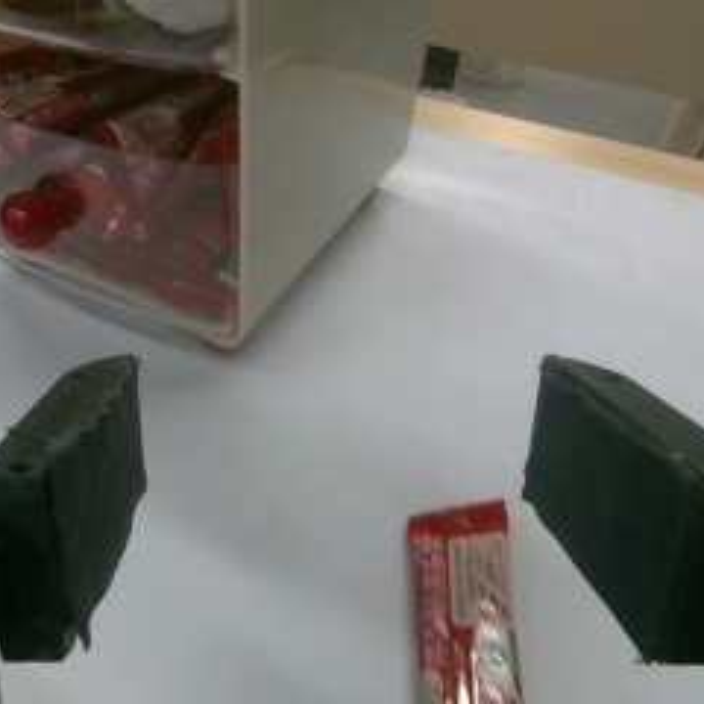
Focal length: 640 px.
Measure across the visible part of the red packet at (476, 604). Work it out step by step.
Physical span ≈ 2.2 cm
Endpoints: (416, 609), (510, 602)
Apparent span = √((510 − 416)² + (609 − 602)²) = 94 px
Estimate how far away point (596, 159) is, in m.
0.390
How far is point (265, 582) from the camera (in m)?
0.169
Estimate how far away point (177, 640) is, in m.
0.156
